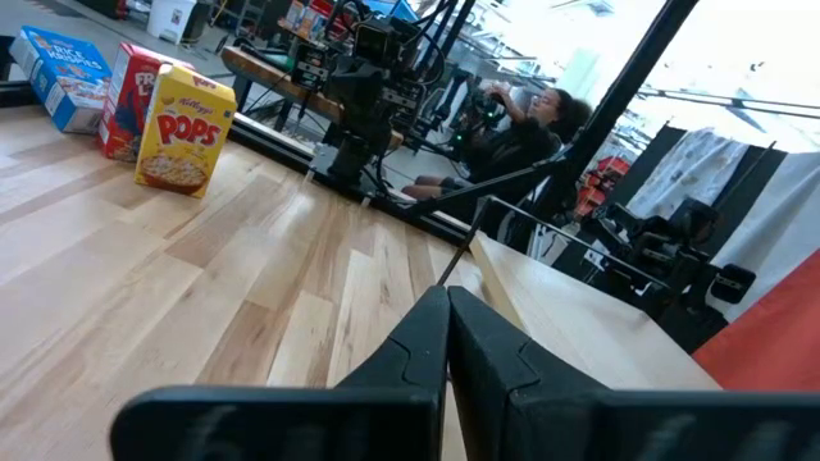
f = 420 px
Query: The yellow carton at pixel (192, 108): offset from the fingertips, in the hand frame? (Unit: millimetres) Positive means right and up and forward.
Result: -243, 32, 356
